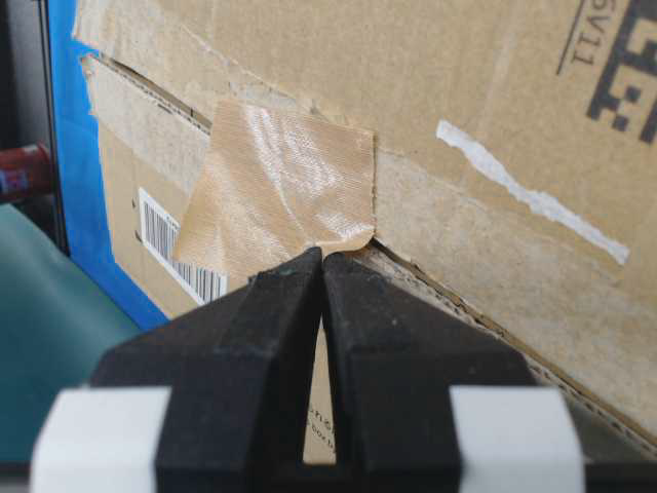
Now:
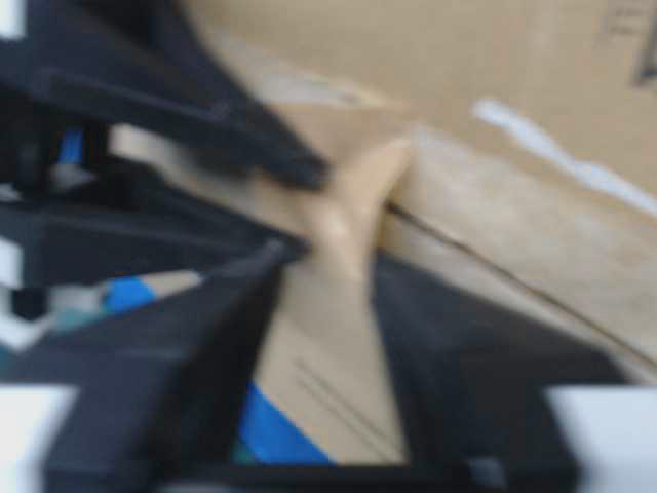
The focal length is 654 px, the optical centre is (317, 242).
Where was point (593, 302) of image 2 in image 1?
[535, 330]
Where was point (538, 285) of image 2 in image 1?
[484, 309]
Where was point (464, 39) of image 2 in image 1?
[427, 63]
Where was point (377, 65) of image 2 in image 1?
[344, 83]
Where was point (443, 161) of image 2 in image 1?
[401, 182]
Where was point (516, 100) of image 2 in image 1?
[472, 125]
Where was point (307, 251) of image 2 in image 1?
moved
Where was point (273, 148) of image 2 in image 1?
moved
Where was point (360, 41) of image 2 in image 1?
[329, 58]
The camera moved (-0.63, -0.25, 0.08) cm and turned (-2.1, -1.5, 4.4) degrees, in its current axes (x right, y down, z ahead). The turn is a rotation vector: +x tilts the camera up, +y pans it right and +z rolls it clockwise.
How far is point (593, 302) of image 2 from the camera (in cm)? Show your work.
Same point in image 1: (535, 330)
Lens distortion: small
With the camera's turn undone = (535, 330) rotated by (2.1, 1.5, -4.4) degrees = (559, 289)
Parallax in x = 559 − 593 = -34 px
Pixels from centre = 559 − 317 = 242 px
Depth = (focal length × move right − pixels from centre × move ahead) ÷ parallax = (654 × (-0.63) − 242 × 0.08) ÷ (-34) = (-412.02 − 19.36) ÷ (-34) = -431.38 ÷ (-34) = 12.7 cm
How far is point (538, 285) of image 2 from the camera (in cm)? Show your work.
Same point in image 1: (484, 309)
Lens distortion: small
With the camera's turn undone = (484, 309) rotated by (2.1, 1.5, -4.4) degrees = (506, 272)
Parallax in x = 506 − 538 = -32 px
Pixels from centre = 506 − 317 = 189 px
Depth = (focal length × move right − pixels from centre × move ahead) ÷ parallax = (654 × (-0.63) − 189 × 0.08) ÷ (-32) = (-412.02 − 15.12) ÷ (-32) = -427.14 ÷ (-32) = 13.3 cm
